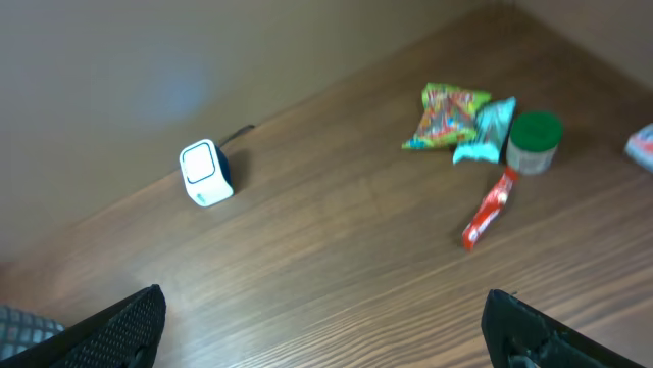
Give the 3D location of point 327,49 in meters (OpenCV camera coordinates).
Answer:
(0.008, -0.297, 0.738)

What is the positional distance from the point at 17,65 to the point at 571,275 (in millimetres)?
940

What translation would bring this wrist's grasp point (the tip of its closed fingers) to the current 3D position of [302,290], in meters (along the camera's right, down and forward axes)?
(-0.036, 0.153, 0.480)

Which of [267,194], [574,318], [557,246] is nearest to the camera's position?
[574,318]

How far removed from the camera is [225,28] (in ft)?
2.075

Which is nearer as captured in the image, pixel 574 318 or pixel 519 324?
pixel 519 324

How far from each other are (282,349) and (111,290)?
44.0cm

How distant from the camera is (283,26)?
0.666 m

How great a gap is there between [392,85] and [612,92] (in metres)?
0.398

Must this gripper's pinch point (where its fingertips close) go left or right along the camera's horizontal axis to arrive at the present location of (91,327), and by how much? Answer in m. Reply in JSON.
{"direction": "left", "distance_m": 0.048}

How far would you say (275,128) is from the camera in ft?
2.658

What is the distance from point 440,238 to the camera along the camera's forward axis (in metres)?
0.541

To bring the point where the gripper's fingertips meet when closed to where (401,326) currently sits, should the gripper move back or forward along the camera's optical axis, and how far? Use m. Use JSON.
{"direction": "forward", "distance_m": 0.399}

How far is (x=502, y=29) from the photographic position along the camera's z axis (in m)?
0.733

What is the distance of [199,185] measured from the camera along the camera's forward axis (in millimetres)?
710

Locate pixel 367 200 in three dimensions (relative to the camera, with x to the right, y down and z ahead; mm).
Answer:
(83, 34, 622)

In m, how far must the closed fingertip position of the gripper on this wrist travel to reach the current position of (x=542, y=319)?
0.054

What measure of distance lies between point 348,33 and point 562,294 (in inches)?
24.32

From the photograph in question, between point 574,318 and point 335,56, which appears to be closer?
point 574,318

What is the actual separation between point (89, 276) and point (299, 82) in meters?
0.671

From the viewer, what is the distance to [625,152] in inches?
20.21

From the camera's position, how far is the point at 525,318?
7.5 cm

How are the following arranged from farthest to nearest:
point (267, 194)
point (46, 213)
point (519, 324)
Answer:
point (46, 213)
point (267, 194)
point (519, 324)

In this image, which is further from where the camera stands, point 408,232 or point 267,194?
point 267,194

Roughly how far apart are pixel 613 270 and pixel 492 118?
11.46 inches

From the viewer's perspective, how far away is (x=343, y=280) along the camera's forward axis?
560mm

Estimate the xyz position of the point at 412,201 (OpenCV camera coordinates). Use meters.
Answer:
(0.159, 0.034, 0.591)
